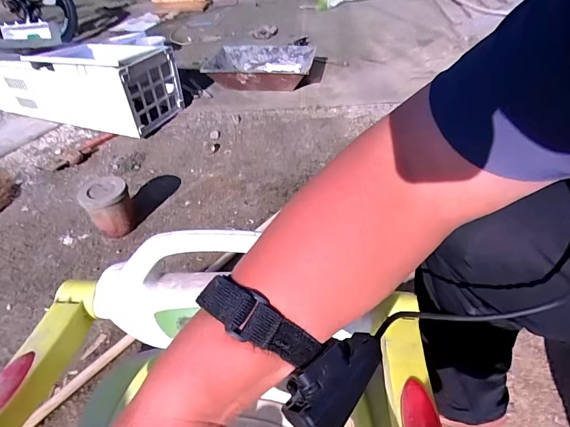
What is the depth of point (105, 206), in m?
1.036
